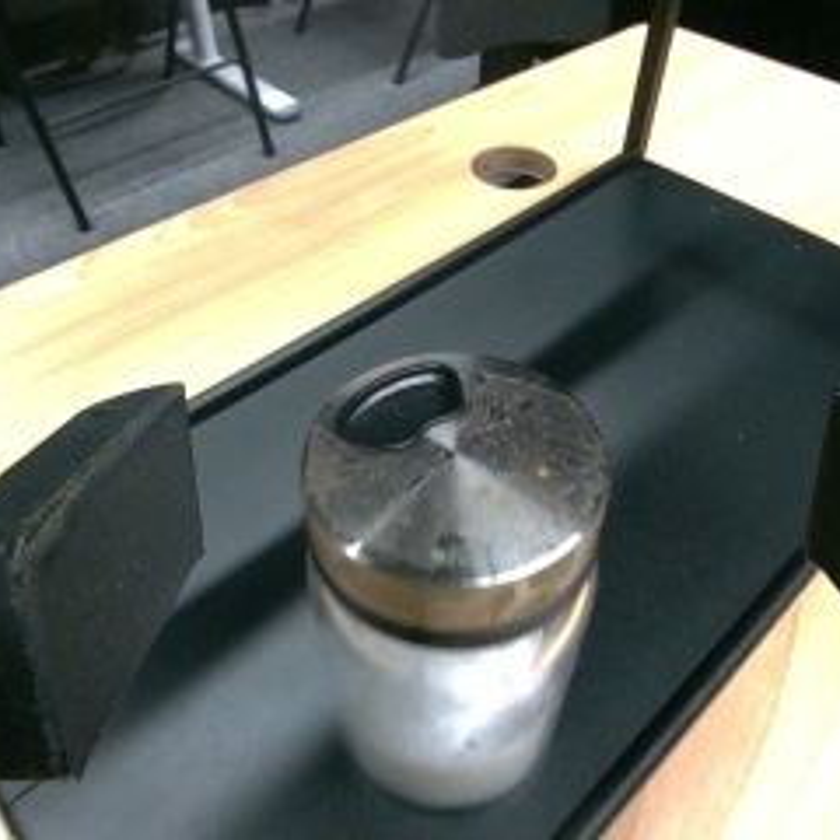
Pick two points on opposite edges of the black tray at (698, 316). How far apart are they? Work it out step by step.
Actual size ≈ 19.5 cm
Opposite edges: (255, 370), (684, 719)
Size in pixels = √((684 - 255)² + (719 - 370)²) = 553 px
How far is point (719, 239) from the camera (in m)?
0.372
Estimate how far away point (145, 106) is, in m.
1.978
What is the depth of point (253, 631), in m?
0.229
